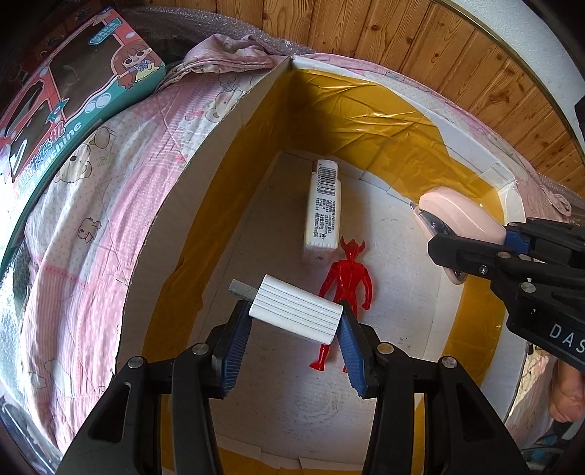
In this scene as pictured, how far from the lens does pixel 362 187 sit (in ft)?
0.76

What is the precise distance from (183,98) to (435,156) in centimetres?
32.3

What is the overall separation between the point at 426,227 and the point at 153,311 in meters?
0.16

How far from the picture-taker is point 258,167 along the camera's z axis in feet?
0.59

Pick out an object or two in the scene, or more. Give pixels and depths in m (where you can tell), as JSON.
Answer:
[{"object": "open white box", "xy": [234, 121], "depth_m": 0.106}, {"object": "white ribbed block", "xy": [296, 315], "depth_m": 0.102}, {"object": "red figurine", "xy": [346, 281], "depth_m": 0.187}, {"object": "pink bed quilt", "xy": [91, 204]}]

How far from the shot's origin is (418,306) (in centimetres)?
20.1

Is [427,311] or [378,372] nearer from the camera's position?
[378,372]

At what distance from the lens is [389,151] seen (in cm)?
17.9

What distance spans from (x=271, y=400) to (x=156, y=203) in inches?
8.93

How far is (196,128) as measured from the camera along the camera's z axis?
23.8cm

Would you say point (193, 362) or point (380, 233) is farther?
point (380, 233)

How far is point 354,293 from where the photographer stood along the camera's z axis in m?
0.19

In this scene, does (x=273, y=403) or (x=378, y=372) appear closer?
(x=378, y=372)

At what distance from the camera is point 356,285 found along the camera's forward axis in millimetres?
189

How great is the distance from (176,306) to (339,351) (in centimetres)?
14.1

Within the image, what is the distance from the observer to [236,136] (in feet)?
0.38

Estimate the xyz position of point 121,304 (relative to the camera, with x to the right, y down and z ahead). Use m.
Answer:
(-0.171, 0.058, 0.173)

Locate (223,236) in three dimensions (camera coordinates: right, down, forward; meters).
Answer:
(-0.052, -0.008, 0.164)
